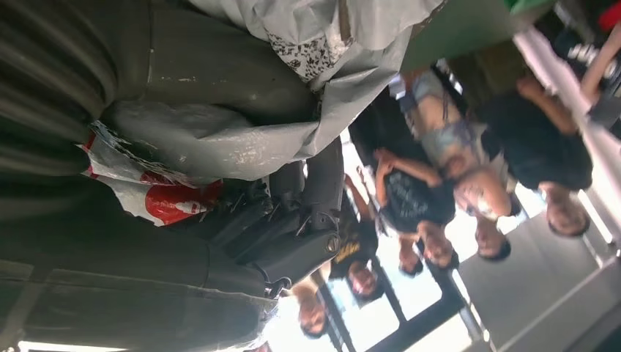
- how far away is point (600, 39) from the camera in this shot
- 92.9 centimetres.
